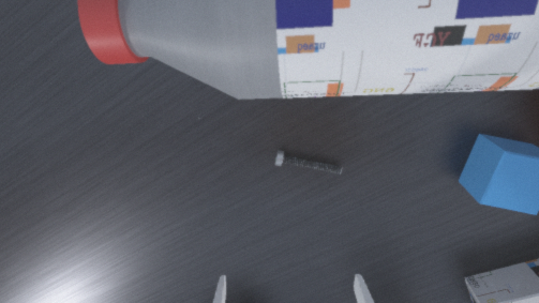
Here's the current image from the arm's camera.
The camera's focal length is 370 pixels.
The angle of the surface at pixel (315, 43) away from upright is 72°.
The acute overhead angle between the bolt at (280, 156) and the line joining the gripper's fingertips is 10°.
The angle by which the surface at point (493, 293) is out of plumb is 0°.
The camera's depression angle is 69°.
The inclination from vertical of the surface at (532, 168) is 90°.
